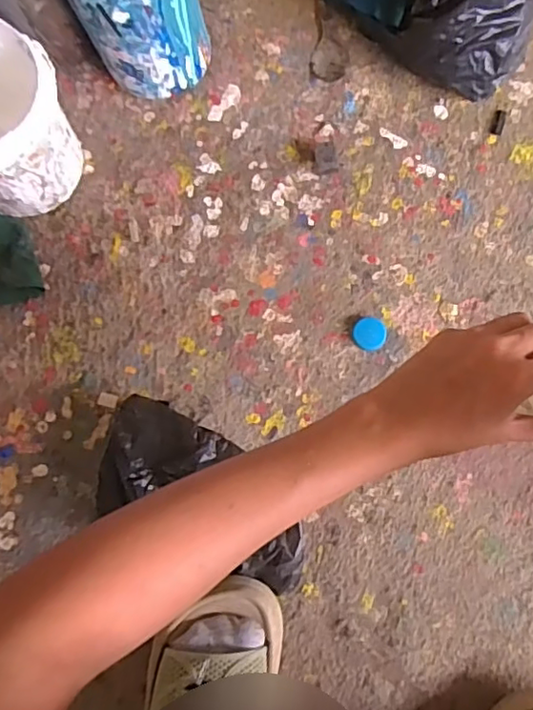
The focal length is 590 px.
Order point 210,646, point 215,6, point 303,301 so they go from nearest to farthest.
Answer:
point 210,646, point 303,301, point 215,6

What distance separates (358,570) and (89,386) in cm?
29.4

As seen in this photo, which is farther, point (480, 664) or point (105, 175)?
point (105, 175)

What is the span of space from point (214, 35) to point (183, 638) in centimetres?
56.8

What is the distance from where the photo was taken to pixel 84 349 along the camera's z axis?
56.8cm

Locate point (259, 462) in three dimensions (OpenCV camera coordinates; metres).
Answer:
(-0.002, 0.056, 0.305)

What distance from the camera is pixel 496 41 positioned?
1.718ft

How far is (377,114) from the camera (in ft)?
1.905

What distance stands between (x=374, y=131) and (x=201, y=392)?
1.004 feet

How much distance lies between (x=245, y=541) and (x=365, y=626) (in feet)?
0.904

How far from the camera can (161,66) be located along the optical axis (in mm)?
553

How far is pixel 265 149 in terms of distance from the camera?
0.587 meters

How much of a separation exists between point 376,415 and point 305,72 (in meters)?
0.418

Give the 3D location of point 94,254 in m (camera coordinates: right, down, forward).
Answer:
(-0.159, -0.095, 0.585)

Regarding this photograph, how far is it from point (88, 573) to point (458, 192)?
0.471 meters

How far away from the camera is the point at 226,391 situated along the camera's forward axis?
0.547m

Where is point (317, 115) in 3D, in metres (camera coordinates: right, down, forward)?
(0.053, -0.238, 0.586)

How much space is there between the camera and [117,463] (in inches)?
20.49

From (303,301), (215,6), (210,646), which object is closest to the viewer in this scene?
(210,646)

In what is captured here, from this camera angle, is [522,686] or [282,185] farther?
[282,185]

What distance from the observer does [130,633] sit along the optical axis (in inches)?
10.49

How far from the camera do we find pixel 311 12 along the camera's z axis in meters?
0.610

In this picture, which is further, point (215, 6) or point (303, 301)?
point (215, 6)
